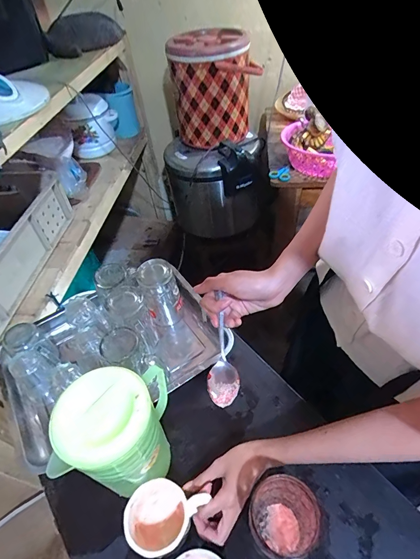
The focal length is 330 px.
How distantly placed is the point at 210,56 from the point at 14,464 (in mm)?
1209

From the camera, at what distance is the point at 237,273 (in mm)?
428

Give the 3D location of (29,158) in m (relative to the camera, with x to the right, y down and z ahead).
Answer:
(-0.517, -0.348, 0.960)

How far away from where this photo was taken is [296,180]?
0.966 metres

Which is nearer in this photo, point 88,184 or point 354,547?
point 354,547

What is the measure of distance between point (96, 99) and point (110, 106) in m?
0.057

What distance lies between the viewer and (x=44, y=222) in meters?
0.881

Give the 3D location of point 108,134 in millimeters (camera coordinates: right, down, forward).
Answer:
(-379, -538, 1245)

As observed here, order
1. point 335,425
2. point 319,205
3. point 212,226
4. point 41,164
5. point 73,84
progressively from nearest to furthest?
point 335,425 < point 319,205 < point 73,84 < point 41,164 < point 212,226

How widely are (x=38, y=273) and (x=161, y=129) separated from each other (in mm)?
1004

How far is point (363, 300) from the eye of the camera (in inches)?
14.56

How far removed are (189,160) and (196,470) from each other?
1.005 m

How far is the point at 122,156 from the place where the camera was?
1229 mm

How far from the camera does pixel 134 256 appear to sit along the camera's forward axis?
5.251 ft

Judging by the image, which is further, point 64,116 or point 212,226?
point 212,226

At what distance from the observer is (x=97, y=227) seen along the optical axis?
1022 millimetres

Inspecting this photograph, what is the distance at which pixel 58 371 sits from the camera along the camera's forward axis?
0.516m

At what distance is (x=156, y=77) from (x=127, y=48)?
0.194 m

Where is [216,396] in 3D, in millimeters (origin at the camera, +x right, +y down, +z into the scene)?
(8, 132, 375)

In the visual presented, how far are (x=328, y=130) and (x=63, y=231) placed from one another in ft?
2.708

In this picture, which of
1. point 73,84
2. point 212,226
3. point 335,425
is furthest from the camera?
point 212,226

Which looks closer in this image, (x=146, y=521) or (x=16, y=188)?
(x=146, y=521)

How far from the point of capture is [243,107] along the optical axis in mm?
1171
